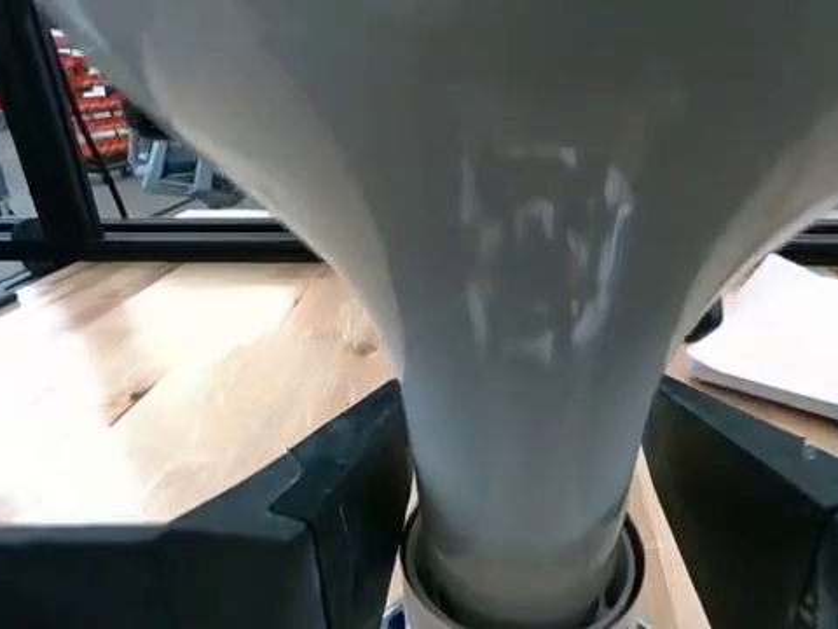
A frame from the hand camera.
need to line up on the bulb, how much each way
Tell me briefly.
0.2 in to the left and 1.6 in up, then it's aligned.
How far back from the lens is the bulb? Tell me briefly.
Depth: 2.1 in.
